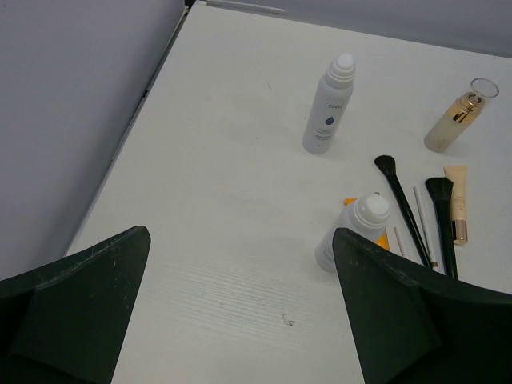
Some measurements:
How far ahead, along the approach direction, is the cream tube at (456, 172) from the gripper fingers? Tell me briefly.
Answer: Estimated 239 millimetres.
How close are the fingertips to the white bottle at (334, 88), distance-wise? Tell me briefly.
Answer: My estimate: 270 millimetres.
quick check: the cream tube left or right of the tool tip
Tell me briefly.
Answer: It's right for the cream tube.
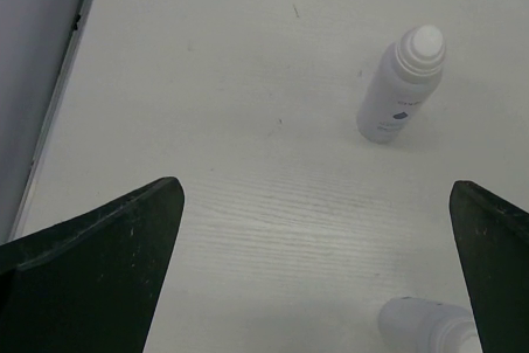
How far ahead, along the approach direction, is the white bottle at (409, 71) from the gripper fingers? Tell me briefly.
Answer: Estimated 133 millimetres.
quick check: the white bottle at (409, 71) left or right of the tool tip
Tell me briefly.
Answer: It's right for the white bottle at (409, 71).
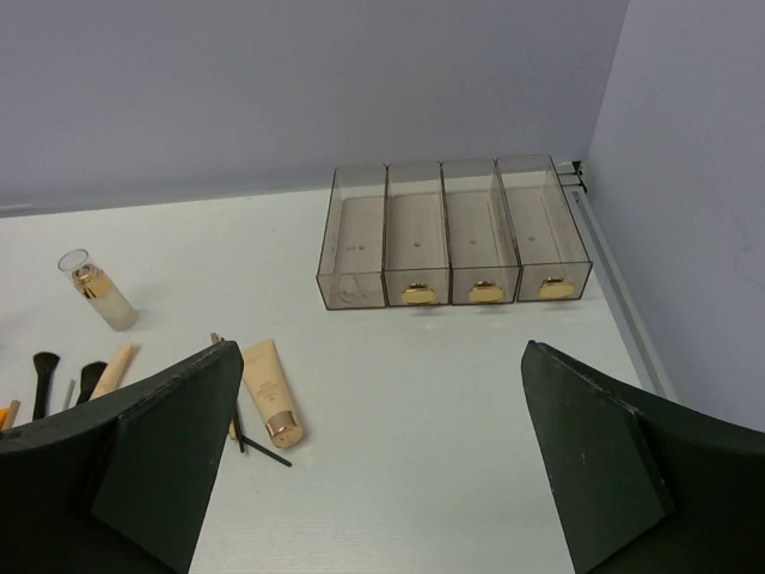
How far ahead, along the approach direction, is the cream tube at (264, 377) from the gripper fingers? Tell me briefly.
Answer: Estimated 183 millimetres.
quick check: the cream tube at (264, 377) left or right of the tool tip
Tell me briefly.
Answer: It's left for the cream tube at (264, 377).
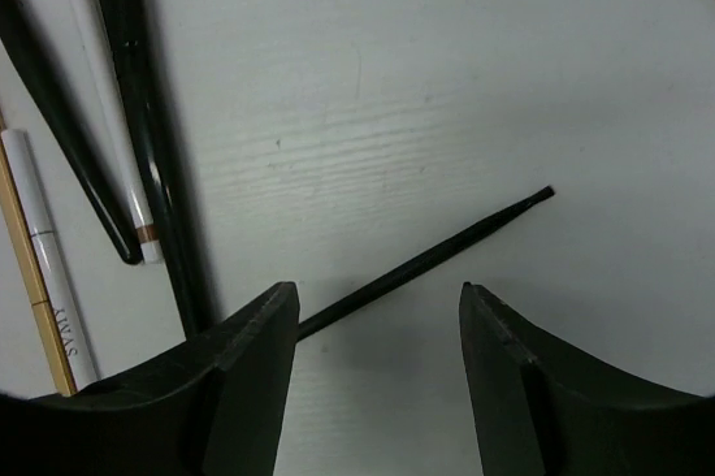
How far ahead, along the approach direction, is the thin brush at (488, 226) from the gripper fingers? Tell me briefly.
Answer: Estimated 30 millimetres.
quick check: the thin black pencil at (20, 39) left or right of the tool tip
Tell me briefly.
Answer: It's left for the thin black pencil at (20, 39).
